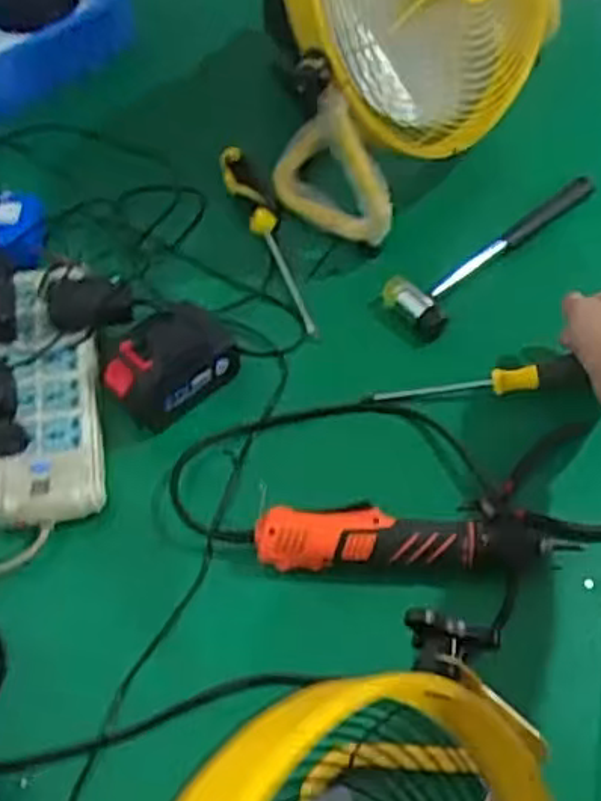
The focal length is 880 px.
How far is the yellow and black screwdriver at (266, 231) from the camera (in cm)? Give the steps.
Opposite edges: (220, 154), (316, 328)
Physical span parallel to the image plane ≈ 20.4 cm
Span in the image = √((316 − 220)² + (328 − 154)²) = 199 px
Distance from the camera = focal length × physical span ÷ span in the image = 880 × 20.4 ÷ 199 = 90.2 cm
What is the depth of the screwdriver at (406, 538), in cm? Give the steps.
Opposite edges: (252, 540), (560, 540)
Physical span parallel to the image plane ≈ 25.7 cm
Span in the image = 560 − 252 = 308 px
Distance from the camera = focal length × physical span ÷ span in the image = 880 × 25.7 ÷ 308 = 73.4 cm
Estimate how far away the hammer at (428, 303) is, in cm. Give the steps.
Opposite edges: (412, 335), (584, 176)
Physical span parallel to the image plane ≈ 23.5 cm
Span in the image = √((584 − 412)² + (335 − 176)²) = 234 px
Distance from the camera = focal length × physical span ÷ span in the image = 880 × 23.5 ÷ 234 = 88.4 cm
